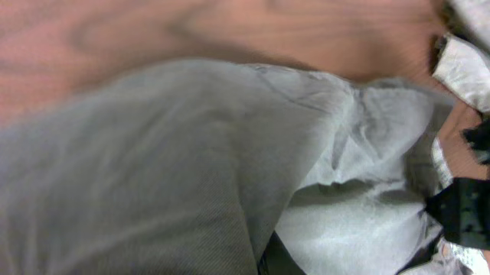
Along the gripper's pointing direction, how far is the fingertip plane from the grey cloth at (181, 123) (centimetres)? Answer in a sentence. Ignoring sideways offset, the grey cloth at (181, 123) is ahead of the fingertips along the gripper's axis by 14.7 cm.
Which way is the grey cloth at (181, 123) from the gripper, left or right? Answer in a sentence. Horizontally, the grey cloth at (181, 123) is offset from the gripper to the left.
